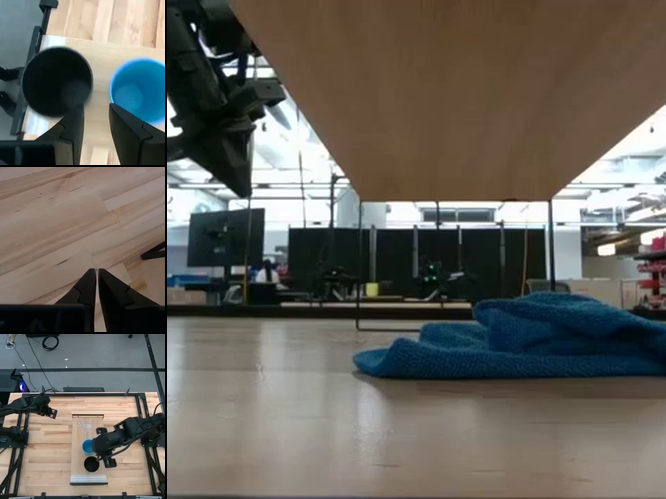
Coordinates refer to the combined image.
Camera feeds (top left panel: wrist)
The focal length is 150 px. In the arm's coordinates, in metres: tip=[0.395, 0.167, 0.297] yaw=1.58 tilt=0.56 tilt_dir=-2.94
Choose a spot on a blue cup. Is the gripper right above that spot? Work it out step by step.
Blue cup: at (145, 89)
Where the gripper would land: (101, 110)
Error right in the picture ≈ 0.074 m
Error up in the picture ≈ 0.033 m
Picture right, in the arm's axes = (cos(yaw), sin(yaw)) = (cos(1.58), sin(1.58)) = (-0.009, 1.000)
Picture up, in the arm's axes = (-sin(yaw), cos(yaw)) = (-1.000, -0.009)
Move = error right × picture right + error up × picture up = 0.074 × (-0.009, 1.000) + 0.033 × (-1.000, -0.009) = (-0.034, 0.074) m
New position = tip + move = (0.395, 0.167) + (-0.034, 0.074) = (0.361, 0.241) m
Distance to move = √((-0.034)² + 0.074²) = 0.081 m
Lined up (within 0.02 m)? 0.081 ≥ 0.02, so no
